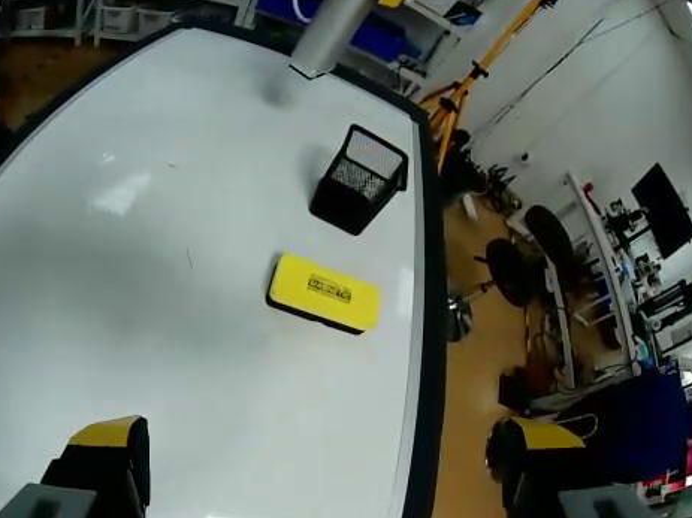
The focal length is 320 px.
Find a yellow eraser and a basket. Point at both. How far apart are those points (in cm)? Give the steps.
Yellow eraser: pixel (320, 294), depth ~ 29.9 cm
Basket: pixel (366, 172), depth ~ 30.0 cm
Gap in the image plane ~ 13.1 cm
Depth gap = 30.0 - 29.9 = 0.1 cm
Distance = sqrt(gap in the image plane**2 + depth gap**2) = sqrt(13.1**2 + 0.1**2) = 13.1 cm
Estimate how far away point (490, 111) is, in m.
2.006
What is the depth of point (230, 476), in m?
0.220
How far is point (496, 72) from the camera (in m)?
1.710
